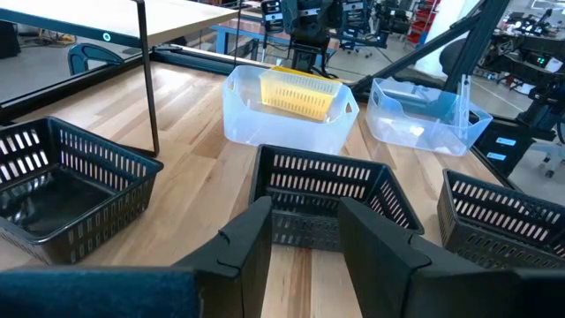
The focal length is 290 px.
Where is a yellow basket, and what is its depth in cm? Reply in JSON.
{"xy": [298, 92], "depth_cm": 52.9}
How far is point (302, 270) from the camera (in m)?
0.256
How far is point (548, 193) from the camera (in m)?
2.175
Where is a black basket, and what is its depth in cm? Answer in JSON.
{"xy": [77, 181], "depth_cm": 30.1}
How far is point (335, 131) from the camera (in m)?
0.404
